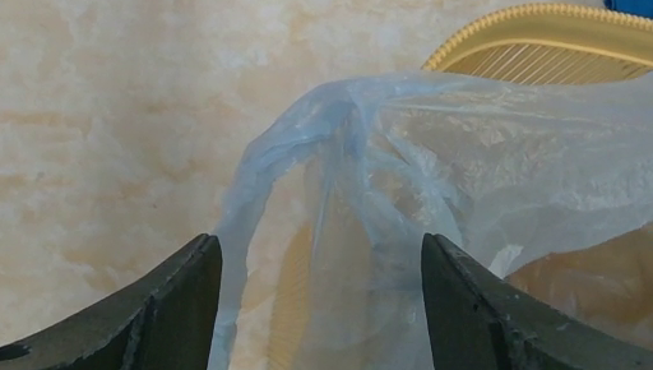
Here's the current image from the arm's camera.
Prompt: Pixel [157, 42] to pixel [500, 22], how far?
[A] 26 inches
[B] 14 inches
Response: [B]

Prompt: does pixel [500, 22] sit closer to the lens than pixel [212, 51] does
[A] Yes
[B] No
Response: [A]

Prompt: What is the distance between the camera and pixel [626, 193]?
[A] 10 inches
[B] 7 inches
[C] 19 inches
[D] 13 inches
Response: [B]

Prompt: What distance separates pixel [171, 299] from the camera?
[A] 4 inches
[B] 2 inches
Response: [A]

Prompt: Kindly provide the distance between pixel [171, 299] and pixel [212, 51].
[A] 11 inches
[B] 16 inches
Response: [B]

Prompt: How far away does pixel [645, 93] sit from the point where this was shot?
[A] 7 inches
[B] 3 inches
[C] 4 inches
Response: [A]

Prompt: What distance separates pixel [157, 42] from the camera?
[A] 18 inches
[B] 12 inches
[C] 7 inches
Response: [A]

